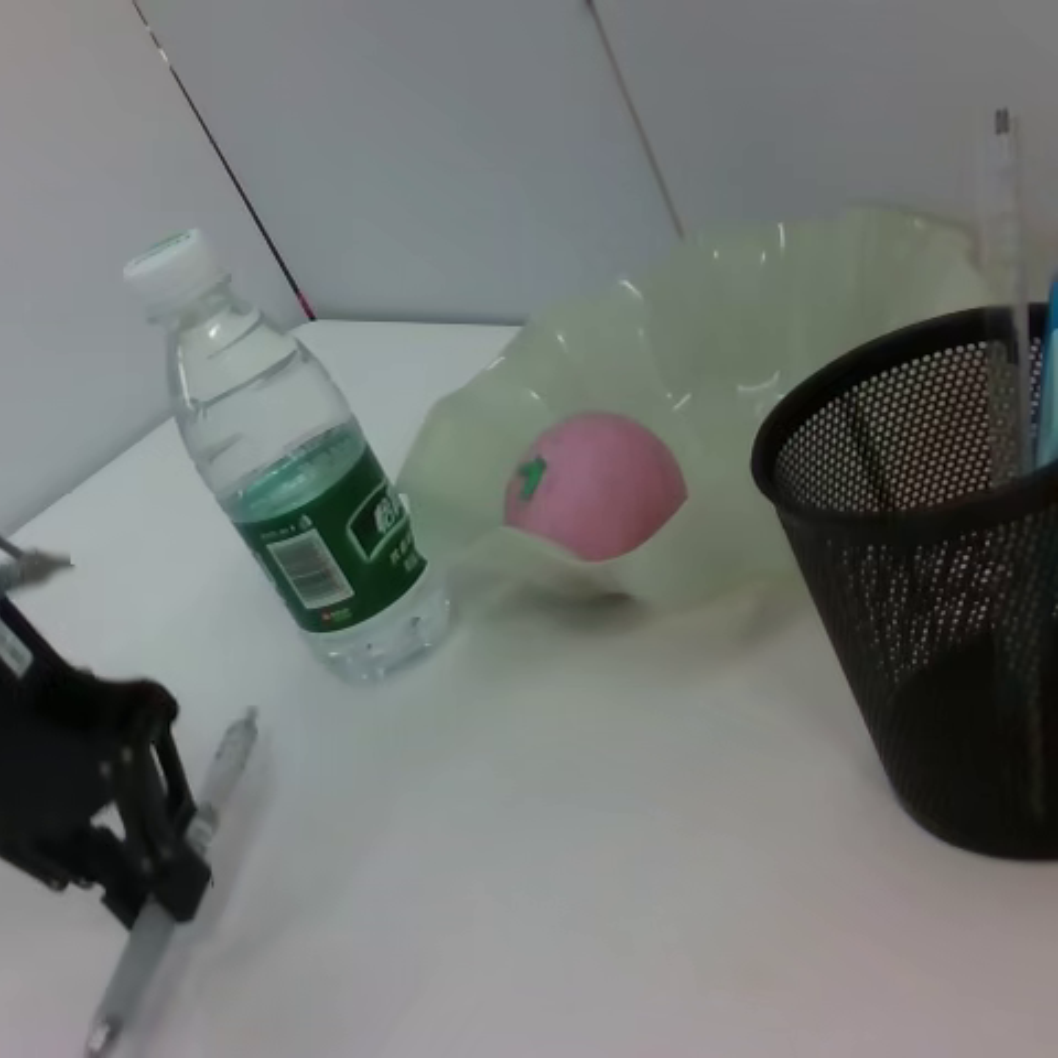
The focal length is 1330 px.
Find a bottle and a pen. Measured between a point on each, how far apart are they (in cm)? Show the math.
Bottle: pixel (272, 435), depth ~ 46.6 cm
Pen: pixel (155, 926), depth ~ 42.6 cm
Difference across the image ~ 16.3 cm
Depth difference = 46.6 - 42.6 = 4.0 cm
Distance = sqrt(difference across the image**2 + depth difference**2) = sqrt(16.3**2 + 4.0**2) = 16.8 cm
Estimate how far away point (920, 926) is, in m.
0.313
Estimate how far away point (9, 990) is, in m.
0.464
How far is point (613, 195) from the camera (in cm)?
61.7
